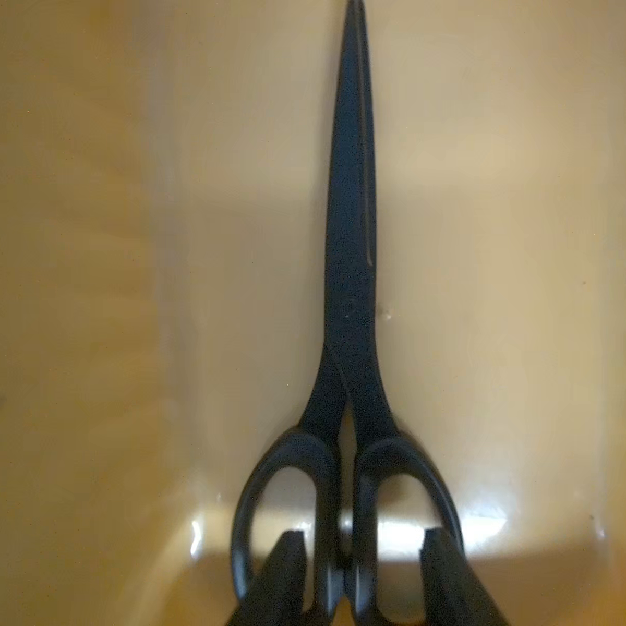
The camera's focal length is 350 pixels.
<question>Could you tell me how far to the left or right the black-handled scissors is from the fingers, in cm? Format: JSON Count right as positive.</question>
<answer>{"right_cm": -1.7}</answer>
<question>Along the line the hand is pointing, how far ahead of the fingertips does the black-handled scissors lie, in cm? Format: JSON</question>
<answer>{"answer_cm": 1.6}</answer>
<question>How far is the black-handled scissors displaced vertically from the end effector's aim, in the end effector frame, in cm? Format: JSON Positive means down.</question>
<answer>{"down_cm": -1.2}</answer>
